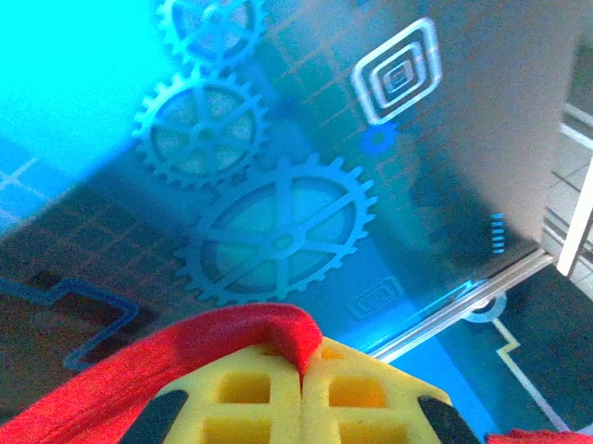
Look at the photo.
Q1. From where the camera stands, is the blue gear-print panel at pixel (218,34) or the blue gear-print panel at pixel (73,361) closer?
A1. blue gear-print panel at pixel (218,34)

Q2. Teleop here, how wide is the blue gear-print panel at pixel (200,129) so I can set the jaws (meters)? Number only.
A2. 0.112

